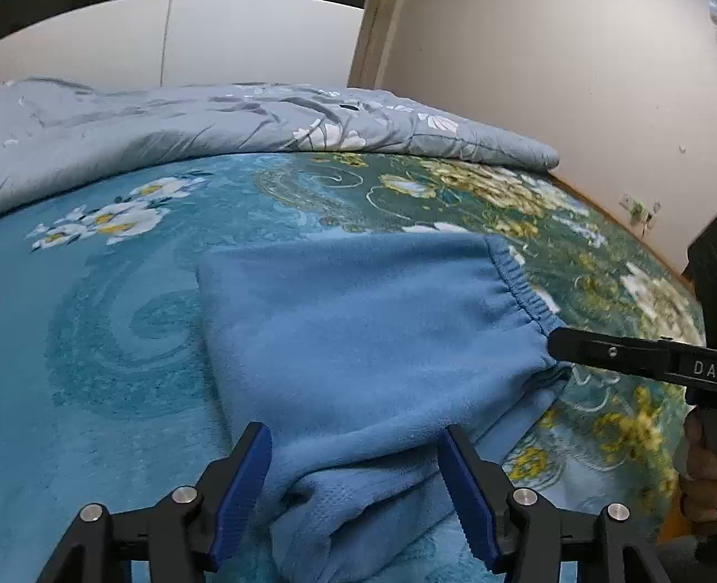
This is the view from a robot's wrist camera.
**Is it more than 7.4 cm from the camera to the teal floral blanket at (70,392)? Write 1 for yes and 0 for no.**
1

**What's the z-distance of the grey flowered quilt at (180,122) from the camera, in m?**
Approximately 0.435 m.

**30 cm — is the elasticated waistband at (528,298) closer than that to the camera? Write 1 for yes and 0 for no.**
1

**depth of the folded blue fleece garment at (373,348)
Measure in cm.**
Approximately 16.0 cm.

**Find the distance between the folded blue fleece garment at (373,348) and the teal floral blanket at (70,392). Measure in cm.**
Approximately 17.6 cm.

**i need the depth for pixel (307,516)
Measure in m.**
Approximately 0.088 m.

